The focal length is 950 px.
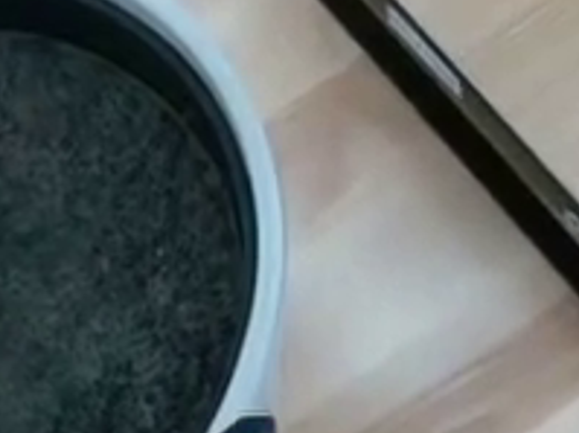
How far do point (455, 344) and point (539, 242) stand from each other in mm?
41

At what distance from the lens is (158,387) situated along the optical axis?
17.4 cm

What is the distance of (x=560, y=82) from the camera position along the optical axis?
0.26 meters

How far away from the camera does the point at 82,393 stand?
17.5cm

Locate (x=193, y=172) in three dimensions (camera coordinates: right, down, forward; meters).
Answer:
(-0.018, -0.008, 0.186)

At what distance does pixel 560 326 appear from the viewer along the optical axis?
28.4cm

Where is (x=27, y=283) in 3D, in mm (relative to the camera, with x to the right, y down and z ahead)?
(-49, 13, 183)

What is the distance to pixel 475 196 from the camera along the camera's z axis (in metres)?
0.30

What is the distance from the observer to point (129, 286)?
0.594 ft

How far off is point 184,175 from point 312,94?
0.456 ft

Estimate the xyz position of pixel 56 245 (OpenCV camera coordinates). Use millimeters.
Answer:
(-44, 6, 185)

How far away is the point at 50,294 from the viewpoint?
18.2cm

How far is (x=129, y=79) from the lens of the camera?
194mm

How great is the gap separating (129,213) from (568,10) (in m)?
0.15

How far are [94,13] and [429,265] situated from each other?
0.480 feet

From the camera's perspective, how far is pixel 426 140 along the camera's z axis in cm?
30.9

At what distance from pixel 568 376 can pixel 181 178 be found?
15.1cm
